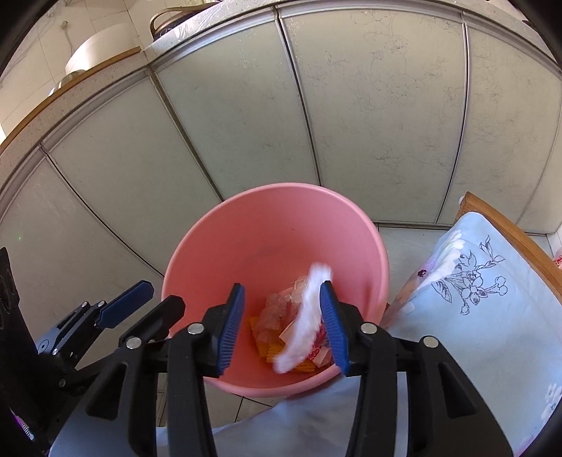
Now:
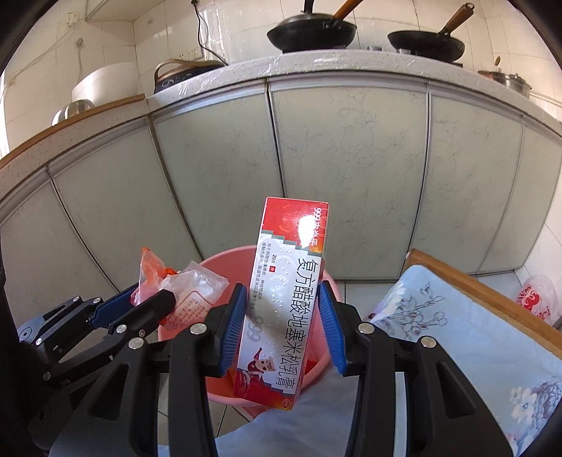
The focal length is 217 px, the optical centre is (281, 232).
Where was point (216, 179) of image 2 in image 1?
[230, 117]
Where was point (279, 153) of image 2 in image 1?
[299, 82]
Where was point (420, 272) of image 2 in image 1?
[478, 222]
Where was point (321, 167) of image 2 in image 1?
[349, 96]
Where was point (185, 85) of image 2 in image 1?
[183, 27]
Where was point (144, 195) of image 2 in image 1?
[153, 146]
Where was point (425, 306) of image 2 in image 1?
[485, 266]
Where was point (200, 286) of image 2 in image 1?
moved
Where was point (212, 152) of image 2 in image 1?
[223, 90]
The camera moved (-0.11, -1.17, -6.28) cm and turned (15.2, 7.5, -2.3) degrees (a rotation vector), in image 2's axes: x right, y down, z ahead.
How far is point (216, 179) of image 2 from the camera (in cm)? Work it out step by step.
In image 1: (230, 117)
Lens distortion: too large to triangulate
Depth ≈ 61.9 cm
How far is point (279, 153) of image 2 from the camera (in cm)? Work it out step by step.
In image 1: (299, 82)
Lens distortion: too large to triangulate
Depth ≈ 53.8 cm
